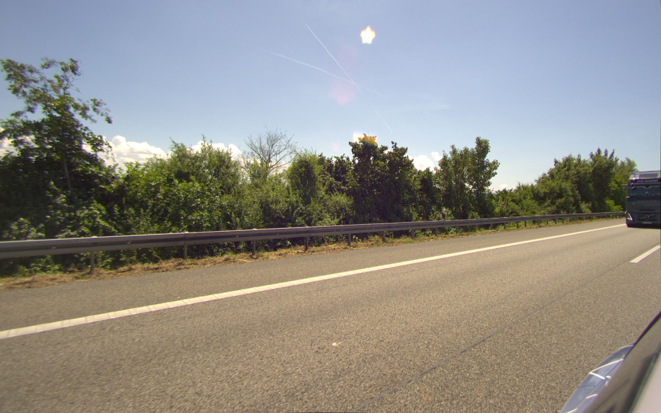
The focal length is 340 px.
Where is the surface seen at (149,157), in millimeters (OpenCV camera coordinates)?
(-6034, -1470, 11653)

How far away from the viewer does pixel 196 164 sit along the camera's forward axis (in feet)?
41.1

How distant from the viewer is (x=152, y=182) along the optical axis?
11.0 meters

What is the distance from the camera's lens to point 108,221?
30.7ft

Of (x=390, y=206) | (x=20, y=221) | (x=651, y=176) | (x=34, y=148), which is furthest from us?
(x=651, y=176)

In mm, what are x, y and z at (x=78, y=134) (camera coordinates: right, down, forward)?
(-7352, -1963, 10155)

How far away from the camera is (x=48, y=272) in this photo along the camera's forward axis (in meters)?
7.24

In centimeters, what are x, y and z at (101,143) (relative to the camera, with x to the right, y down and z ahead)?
(-680, -174, 1033)

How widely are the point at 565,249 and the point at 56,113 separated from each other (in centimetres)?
1587

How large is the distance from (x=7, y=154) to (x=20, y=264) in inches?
128

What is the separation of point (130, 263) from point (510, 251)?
11.2m

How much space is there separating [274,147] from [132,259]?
357 inches

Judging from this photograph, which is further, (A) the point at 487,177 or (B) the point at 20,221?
(A) the point at 487,177

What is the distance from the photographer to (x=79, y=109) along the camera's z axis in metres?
10.1

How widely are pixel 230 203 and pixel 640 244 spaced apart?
1483 cm

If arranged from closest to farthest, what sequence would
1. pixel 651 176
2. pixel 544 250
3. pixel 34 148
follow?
pixel 34 148
pixel 544 250
pixel 651 176

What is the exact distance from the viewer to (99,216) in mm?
9608

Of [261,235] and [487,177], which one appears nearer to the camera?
[261,235]

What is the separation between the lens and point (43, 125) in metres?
9.54

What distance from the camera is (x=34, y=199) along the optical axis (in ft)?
29.9

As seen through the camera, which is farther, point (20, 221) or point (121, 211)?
point (121, 211)

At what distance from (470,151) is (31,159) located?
2367 centimetres

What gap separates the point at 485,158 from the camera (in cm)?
2680
